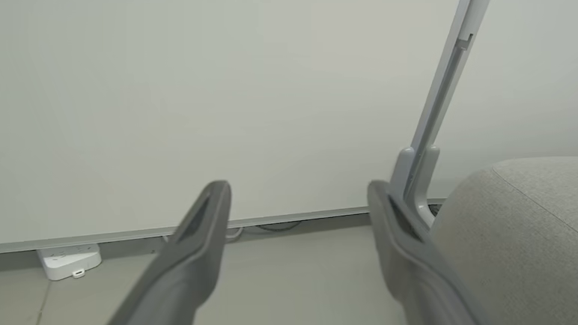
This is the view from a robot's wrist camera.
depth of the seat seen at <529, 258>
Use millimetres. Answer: About 467 mm
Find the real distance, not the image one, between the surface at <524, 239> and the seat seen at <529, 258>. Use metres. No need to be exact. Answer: About 0.03 m
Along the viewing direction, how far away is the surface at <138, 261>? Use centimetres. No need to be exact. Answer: About 74 cm
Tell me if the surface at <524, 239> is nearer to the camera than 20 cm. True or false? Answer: False
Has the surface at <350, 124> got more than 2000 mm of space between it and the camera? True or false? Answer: False
